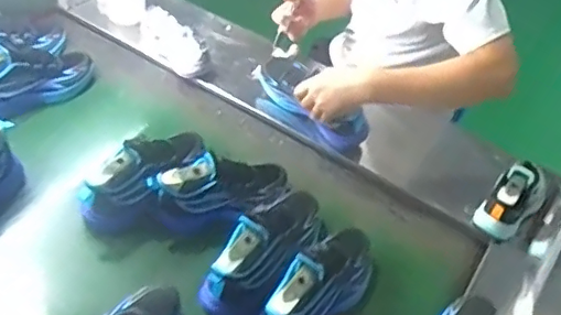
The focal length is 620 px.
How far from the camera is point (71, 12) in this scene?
1.472m

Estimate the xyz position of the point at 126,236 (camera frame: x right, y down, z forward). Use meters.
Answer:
(-0.265, 0.135, 1.048)

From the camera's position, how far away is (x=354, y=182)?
4.043 feet

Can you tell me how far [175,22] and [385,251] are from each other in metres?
0.690

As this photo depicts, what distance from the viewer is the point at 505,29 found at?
1100mm

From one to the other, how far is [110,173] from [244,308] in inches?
12.17

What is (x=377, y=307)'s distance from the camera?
107.8 centimetres

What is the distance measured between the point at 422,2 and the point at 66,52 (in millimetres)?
793

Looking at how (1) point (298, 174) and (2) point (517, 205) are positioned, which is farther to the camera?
(1) point (298, 174)

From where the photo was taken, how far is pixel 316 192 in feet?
4.076

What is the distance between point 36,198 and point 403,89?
68.3 centimetres

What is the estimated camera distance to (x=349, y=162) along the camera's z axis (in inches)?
48.52

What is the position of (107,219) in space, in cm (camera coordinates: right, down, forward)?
(-29.1, 10.5, 102.5)

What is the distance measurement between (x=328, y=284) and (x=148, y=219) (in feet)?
1.066

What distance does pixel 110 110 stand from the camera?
130.2cm

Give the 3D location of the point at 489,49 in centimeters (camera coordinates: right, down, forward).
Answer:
(35.4, -18.5, 106.6)

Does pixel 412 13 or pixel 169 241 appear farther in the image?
pixel 412 13

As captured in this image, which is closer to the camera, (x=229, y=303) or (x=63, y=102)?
(x=229, y=303)

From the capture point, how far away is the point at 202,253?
1095mm

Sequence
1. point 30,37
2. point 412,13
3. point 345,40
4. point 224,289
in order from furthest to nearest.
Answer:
1. point 345,40
2. point 30,37
3. point 412,13
4. point 224,289

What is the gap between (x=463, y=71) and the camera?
3.535 ft

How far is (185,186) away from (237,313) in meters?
0.225

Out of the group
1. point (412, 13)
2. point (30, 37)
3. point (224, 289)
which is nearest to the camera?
point (224, 289)
